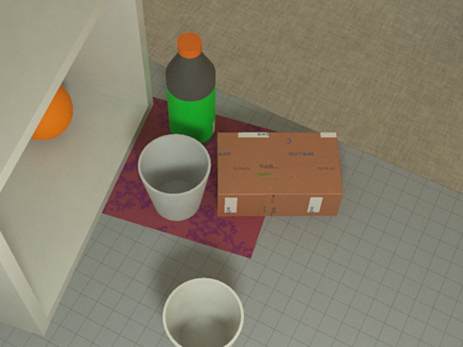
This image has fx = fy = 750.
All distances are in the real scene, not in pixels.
What's the as-the-crow-flies distance from the point at (217, 81) to the point at (330, 126)? A rough figure will do.
=> 0.3 meters
Which has the larger distance to the camera, the cup at (175, 175) or the point at (330, 126)?
=> the point at (330, 126)
Give me the depth of the box at (278, 174). A rough figure will do.
=> 1.0 meters
distance camera the bottle at (191, 91)
A rough figure will do.
=> 0.9 meters
How far is the point at (410, 168) from where the picture was taken? A rough figure will do.
=> 2.0 meters
For my depth test, please say which of the point at (155, 56) and the point at (98, 137) is the farther object.
=> the point at (155, 56)
Camera-to-point at (217, 81) range? A rough figure will do.
=> 2.1 meters
